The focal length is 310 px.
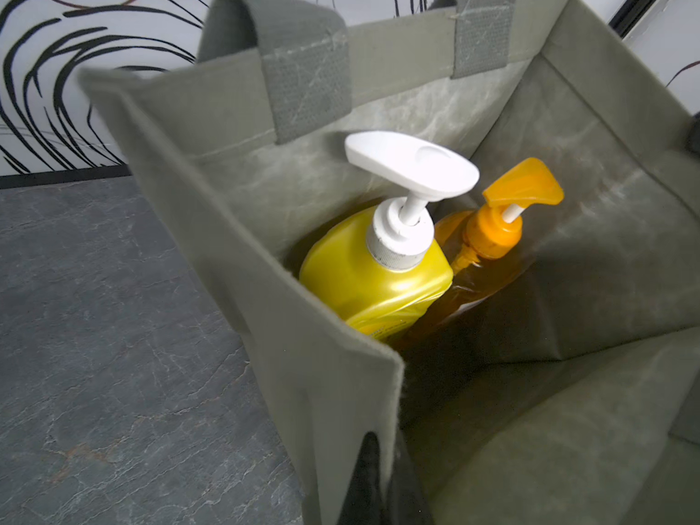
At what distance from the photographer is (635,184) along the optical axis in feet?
0.542

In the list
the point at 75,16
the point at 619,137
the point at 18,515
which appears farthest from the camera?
the point at 75,16

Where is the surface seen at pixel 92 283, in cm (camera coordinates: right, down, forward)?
(-27.1, 2.2, 36.0)

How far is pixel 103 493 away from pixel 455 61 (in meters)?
0.405

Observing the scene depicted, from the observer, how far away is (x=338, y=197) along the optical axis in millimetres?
170

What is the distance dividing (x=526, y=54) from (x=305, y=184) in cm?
15.4

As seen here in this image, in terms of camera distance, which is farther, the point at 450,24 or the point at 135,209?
the point at 135,209

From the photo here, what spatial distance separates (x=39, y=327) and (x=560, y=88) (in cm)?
48.5

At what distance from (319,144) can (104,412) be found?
1.082 feet

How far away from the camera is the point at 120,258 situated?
377mm

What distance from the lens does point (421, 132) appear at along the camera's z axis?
0.167 meters

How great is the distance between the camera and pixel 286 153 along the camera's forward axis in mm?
126

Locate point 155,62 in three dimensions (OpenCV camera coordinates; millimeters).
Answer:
(-218, -214, 381)

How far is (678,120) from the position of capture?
14.4cm

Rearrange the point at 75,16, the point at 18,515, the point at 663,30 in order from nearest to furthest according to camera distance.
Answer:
the point at 18,515, the point at 75,16, the point at 663,30

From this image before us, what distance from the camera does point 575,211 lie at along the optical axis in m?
0.193

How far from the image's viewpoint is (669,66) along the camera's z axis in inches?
19.11

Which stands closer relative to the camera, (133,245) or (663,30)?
(133,245)

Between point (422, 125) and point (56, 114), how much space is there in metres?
0.443

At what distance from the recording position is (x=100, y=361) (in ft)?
1.078

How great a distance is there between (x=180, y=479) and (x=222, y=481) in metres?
0.036

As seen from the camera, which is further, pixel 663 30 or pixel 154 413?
pixel 663 30

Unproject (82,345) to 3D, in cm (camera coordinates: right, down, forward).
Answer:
(-26.0, 7.7, 33.2)
